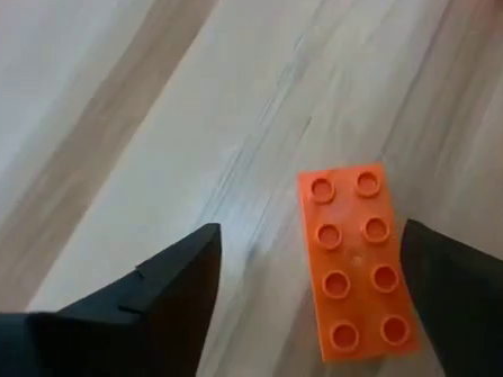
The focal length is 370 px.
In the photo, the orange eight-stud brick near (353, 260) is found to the right of the gripper.
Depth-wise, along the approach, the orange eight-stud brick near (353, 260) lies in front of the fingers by 0.8 cm.
